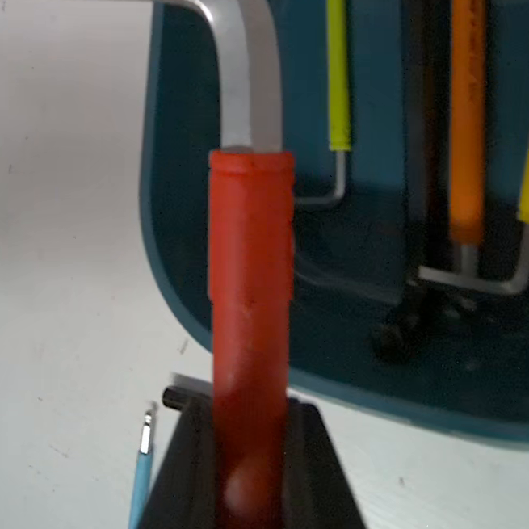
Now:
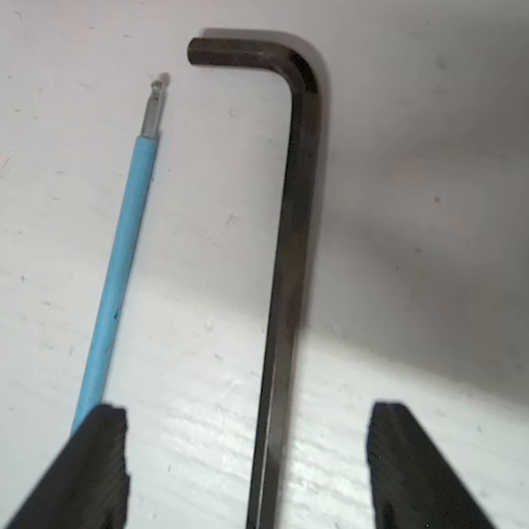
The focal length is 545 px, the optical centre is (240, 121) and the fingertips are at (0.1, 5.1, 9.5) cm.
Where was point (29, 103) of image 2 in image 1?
[80, 407]
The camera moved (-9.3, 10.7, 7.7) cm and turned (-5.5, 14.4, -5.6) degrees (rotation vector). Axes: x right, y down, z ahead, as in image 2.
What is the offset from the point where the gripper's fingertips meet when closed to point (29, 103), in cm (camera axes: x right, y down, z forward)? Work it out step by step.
Match in image 1: (80, 407)
Lens distortion: small, but non-square pixels can throw off triangulation
Depth ≈ 18.9 cm
Right of the camera = (x − centre x) × depth / focal length = (29 − 240) × 18.9 / 545 = -7.3 cm
Down from the camera = (y − centre y) × depth / focal length = (103 − 121) × 18.9 / 545 = -0.6 cm
From the fingertips = (right, down, depth) − fingertips = (-7.3, -0.6, 18.9) − (0.1, 5.1, 9.5) = (-7.4, -5.7, 9.4) cm
Between the fingers? no
